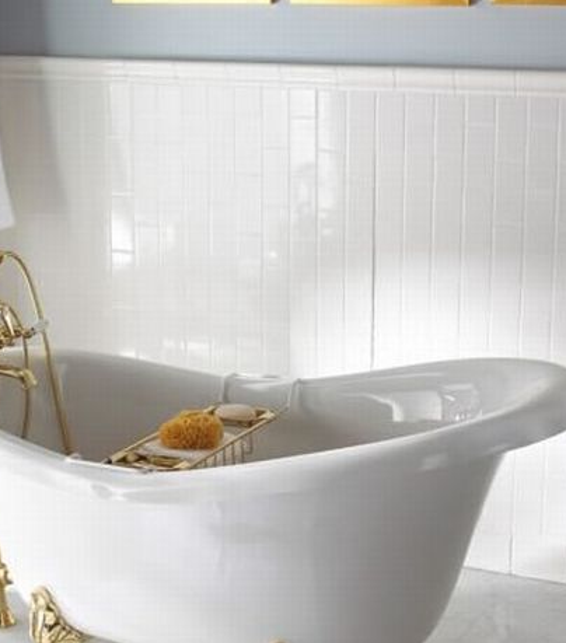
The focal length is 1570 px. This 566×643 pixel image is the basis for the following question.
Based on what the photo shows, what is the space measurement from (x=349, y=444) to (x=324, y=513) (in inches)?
25.1

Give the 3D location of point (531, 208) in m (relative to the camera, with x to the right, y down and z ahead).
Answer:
(0.58, -0.26, 3.68)

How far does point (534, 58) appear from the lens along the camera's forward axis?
364 centimetres

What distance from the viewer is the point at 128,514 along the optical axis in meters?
2.88

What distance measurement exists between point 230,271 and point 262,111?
0.42m

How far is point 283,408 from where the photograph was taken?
3.42 metres

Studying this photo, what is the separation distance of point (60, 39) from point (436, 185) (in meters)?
1.11

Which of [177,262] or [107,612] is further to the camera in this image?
[177,262]

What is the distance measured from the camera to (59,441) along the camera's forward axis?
11.6 feet

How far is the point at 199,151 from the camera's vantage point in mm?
4028

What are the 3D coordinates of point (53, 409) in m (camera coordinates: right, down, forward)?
(-0.51, 0.20, 3.52)

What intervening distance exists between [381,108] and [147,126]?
654 mm

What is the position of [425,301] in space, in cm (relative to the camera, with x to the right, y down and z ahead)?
(35, -5, 384)

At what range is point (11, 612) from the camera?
3.64 meters

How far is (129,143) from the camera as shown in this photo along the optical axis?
410cm

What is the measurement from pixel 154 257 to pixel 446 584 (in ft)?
4.78

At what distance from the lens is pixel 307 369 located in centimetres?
401

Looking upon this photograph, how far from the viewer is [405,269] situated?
12.6ft

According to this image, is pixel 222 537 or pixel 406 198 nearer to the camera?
pixel 222 537

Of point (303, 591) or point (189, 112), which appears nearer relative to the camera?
point (303, 591)

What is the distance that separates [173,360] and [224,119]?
0.67 m
